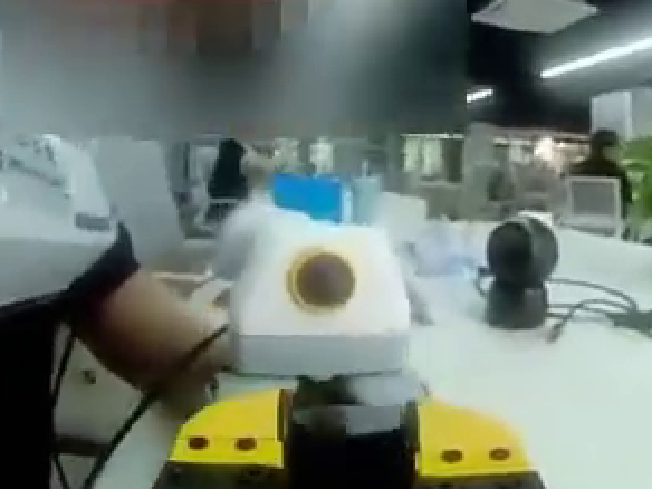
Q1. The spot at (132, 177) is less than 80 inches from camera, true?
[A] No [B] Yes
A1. [B] Yes

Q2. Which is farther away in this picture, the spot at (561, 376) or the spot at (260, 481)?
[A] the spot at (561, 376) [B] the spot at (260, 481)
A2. [A] the spot at (561, 376)

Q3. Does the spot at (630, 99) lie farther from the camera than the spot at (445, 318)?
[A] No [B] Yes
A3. [B] Yes

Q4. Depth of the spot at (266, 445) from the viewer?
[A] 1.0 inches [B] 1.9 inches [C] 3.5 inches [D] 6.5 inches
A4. [C] 3.5 inches

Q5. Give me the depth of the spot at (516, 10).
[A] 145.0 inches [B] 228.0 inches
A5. [A] 145.0 inches

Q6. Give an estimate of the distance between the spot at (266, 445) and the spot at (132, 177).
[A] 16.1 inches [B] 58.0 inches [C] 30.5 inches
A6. [B] 58.0 inches

